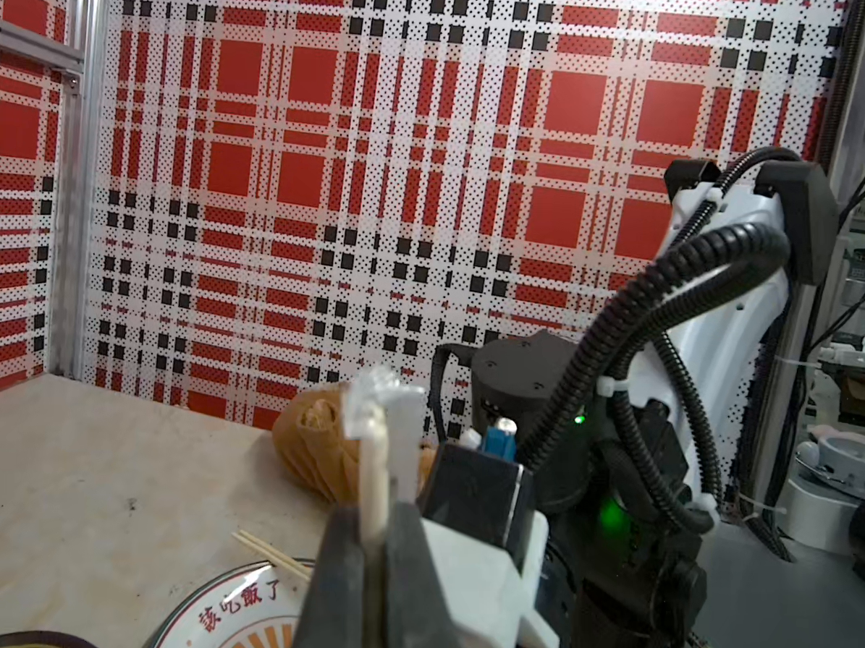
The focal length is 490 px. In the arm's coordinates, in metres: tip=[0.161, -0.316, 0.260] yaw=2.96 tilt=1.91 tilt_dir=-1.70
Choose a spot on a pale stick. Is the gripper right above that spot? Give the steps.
Pale stick: pixel (374, 479)
Where the gripper would land: (370, 532)
Gap right in the image ≈ -0.001 m
Gap up in the image ≈ -0.010 m, ignoring height (the point only appears above the landing spot because of the viewpoint)
Image right, in the arm's axes = (cos(yaw), sin(yaw)) = (cos(2.96), sin(2.96)) = (-0.984, 0.181)
Image up, in the arm's axes = (-sin(yaw), cos(yaw)) = (-0.181, -0.984)
Move = gap right · image right + gap up · image up = -0.001 · (-0.984, 0.181) + (-0.010) · (-0.181, -0.984) = (0.003, 0.010) m
Goal = tip + move = (0.161, -0.316) + (0.003, 0.010) = (0.164, -0.306) m
Distance to move = √(0.003² + 0.010²) = 0.010 m
Lined up (within 0.02 m)? 0.010 < 0.02, so yes
